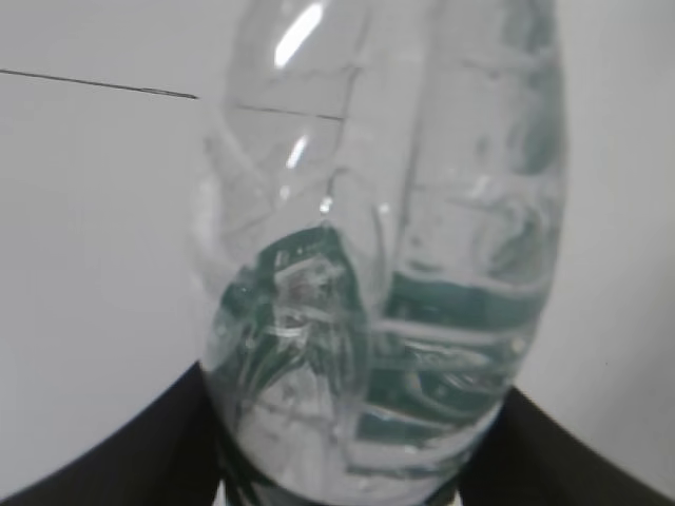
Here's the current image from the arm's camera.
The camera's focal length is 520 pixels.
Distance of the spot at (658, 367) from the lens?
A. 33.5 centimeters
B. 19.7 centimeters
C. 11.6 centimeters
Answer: B.
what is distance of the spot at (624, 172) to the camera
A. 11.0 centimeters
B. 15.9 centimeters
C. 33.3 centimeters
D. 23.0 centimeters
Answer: D.
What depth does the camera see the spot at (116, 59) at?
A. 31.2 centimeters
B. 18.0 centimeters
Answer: A.
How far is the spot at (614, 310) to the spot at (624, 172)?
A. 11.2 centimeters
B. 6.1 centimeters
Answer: B.
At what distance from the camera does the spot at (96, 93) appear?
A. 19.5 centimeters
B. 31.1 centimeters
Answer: B.
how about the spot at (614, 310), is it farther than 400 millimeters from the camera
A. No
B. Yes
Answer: A.
